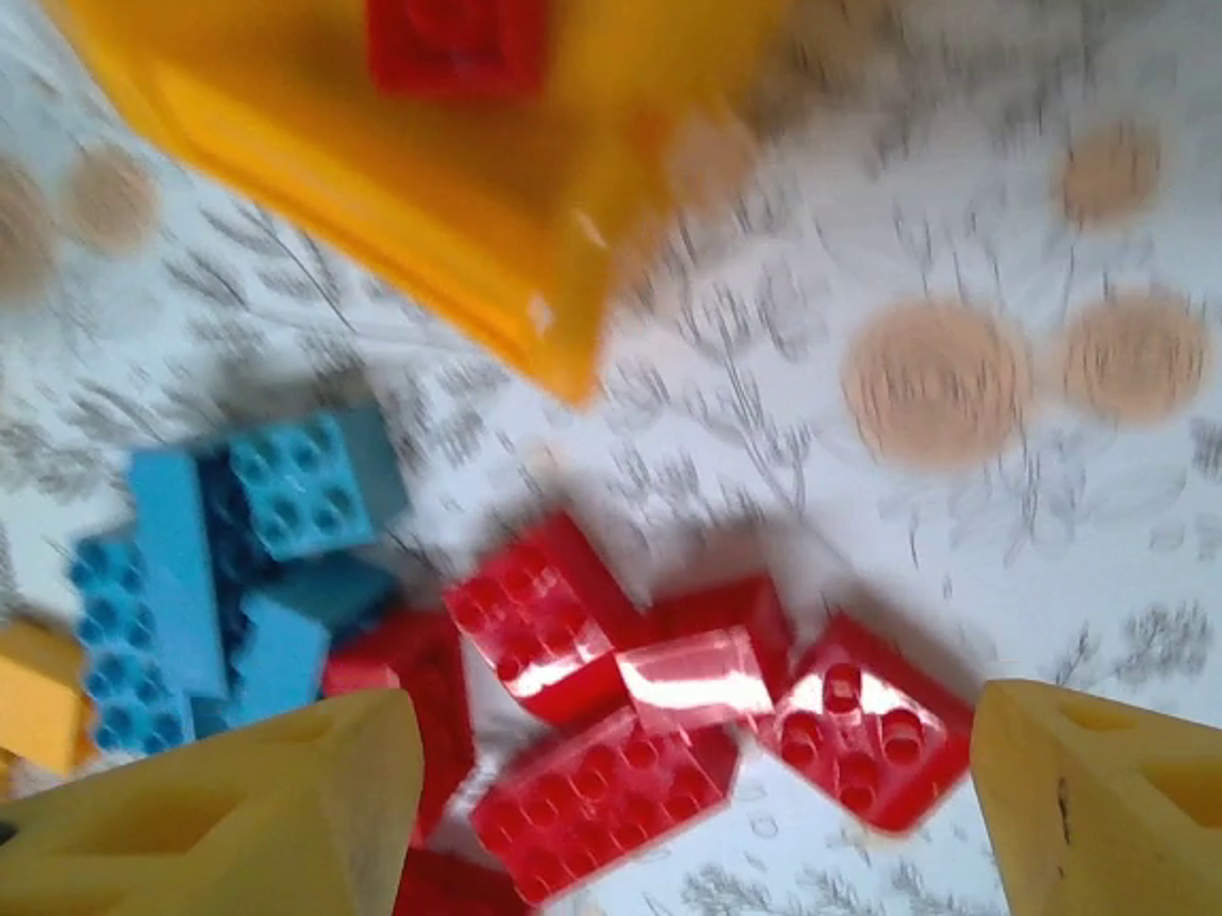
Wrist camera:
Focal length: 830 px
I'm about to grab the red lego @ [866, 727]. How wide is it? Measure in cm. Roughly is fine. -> 4 cm
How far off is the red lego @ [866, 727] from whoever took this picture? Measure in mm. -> 181 mm
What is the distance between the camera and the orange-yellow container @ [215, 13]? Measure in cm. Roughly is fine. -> 16 cm
